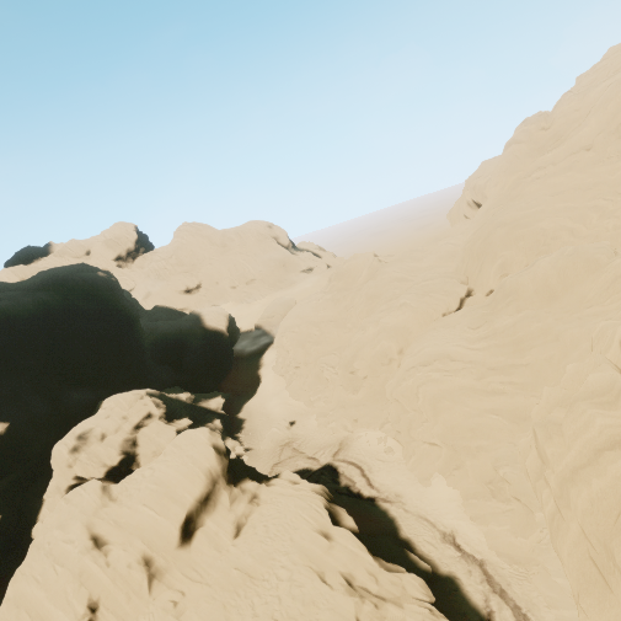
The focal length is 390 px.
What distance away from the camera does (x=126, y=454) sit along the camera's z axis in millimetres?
37302

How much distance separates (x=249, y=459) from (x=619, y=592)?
38.6 meters

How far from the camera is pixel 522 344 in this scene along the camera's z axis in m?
28.2

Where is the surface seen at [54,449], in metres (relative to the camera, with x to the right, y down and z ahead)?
(-24.70, 13.50, 36.10)

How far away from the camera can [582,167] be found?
36326 millimetres

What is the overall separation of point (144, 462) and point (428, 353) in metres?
29.0

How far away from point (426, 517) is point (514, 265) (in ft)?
75.3

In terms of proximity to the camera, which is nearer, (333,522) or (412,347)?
(333,522)

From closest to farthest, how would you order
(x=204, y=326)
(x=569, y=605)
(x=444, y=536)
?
1. (x=569, y=605)
2. (x=444, y=536)
3. (x=204, y=326)

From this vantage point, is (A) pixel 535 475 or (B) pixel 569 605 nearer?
(A) pixel 535 475

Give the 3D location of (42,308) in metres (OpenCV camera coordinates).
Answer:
(-36.95, -0.14, 53.00)

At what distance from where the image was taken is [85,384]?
5047 cm

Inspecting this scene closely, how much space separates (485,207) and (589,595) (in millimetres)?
39534

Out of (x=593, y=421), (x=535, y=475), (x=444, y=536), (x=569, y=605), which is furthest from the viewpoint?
(x=444, y=536)

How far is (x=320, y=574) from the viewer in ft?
64.1

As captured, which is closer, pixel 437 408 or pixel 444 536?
pixel 444 536

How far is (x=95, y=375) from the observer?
50880mm

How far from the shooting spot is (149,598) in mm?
18728

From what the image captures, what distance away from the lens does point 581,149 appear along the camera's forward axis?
121ft

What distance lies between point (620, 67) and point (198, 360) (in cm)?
6346

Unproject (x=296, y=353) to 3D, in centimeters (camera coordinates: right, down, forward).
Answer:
(-191, 607, 5312)

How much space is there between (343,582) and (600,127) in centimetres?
4098

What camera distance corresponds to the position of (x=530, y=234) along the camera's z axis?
3514 centimetres
